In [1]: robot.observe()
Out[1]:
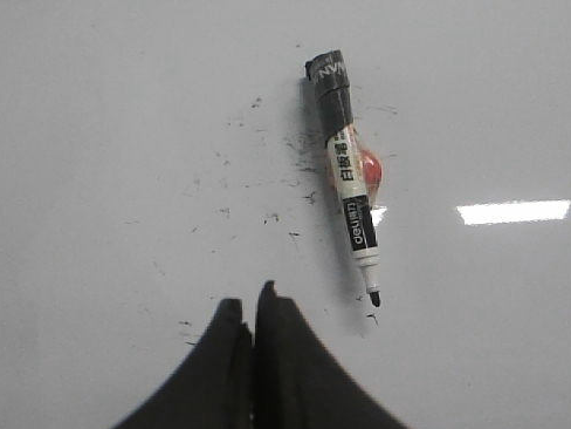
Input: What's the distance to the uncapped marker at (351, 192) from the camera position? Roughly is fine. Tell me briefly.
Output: Depth: 30 centimeters.
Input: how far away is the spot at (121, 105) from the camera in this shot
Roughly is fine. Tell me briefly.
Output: Estimated at 34 centimeters.
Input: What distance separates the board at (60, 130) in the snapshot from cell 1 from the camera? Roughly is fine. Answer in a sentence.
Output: Its depth is about 34 centimeters.
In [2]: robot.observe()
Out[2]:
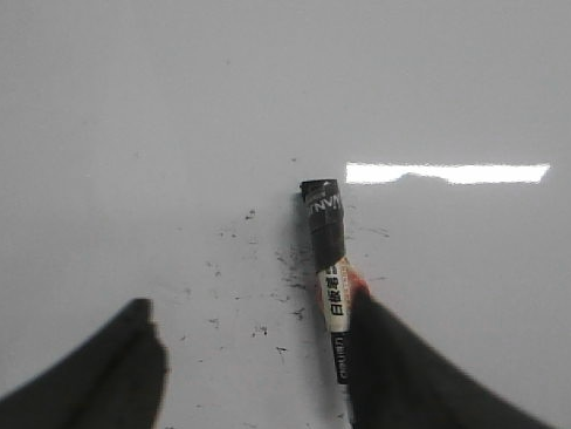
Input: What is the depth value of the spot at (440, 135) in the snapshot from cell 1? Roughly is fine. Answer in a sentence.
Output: That's 33 centimeters.
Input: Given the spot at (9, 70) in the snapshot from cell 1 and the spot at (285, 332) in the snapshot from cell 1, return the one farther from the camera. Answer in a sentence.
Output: I think the spot at (9, 70) in the snapshot from cell 1.
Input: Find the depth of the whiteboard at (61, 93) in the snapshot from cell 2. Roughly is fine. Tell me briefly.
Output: Close to 34 centimeters.
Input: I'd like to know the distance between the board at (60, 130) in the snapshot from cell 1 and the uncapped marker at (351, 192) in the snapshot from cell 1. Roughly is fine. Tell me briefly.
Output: roughly 18 centimeters
